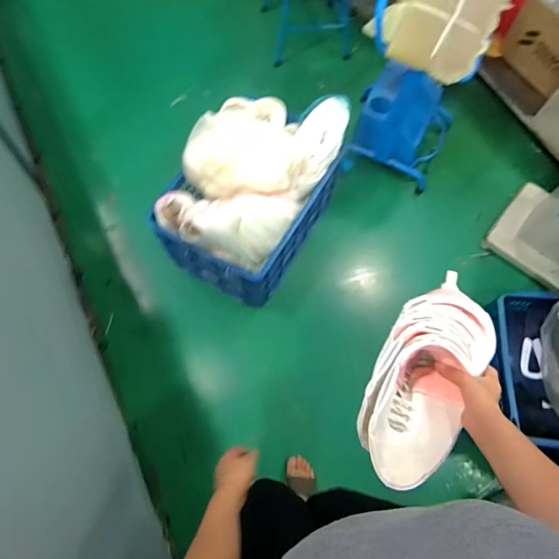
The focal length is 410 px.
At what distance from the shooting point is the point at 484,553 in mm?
260

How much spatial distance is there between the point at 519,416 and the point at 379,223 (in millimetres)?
810

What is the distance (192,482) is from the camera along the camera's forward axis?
1259mm

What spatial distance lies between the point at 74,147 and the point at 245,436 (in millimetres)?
1346

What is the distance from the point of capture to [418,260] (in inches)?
63.17

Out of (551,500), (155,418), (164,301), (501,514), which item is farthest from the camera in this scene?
(164,301)

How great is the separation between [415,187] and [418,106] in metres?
0.296

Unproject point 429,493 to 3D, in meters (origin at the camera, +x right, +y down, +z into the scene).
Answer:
(0.460, 0.655, 1.266)

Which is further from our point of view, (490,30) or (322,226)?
(322,226)

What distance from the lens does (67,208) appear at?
1.472 m

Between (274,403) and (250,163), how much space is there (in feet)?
2.468

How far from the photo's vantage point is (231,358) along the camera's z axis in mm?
1373

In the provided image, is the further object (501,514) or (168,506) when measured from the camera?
(168,506)

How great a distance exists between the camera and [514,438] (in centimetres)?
51.3

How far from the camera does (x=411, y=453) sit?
59.5cm

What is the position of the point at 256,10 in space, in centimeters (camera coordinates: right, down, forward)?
(-12.0, -142.7, 219.5)

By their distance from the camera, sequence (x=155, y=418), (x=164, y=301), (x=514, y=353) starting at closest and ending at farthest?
(x=514, y=353) → (x=155, y=418) → (x=164, y=301)

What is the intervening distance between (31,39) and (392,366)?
86.67 inches

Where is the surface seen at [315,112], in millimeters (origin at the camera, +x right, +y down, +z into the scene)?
(113, -521, 1290)

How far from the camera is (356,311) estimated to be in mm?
1429

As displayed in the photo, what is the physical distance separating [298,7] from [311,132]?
95.4 cm

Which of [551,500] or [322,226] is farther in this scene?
[322,226]

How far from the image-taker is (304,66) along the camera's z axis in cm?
185.9
